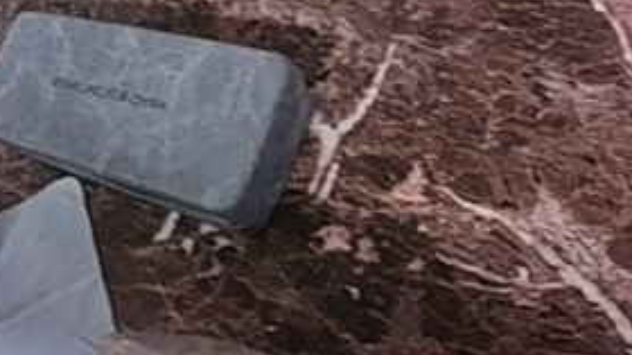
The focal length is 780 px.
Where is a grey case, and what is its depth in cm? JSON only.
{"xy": [174, 118], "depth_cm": 30.3}
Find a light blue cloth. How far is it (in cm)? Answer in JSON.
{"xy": [14, 322], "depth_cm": 35.4}
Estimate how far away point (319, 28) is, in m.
0.326
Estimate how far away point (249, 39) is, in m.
0.341
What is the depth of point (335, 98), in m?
0.311
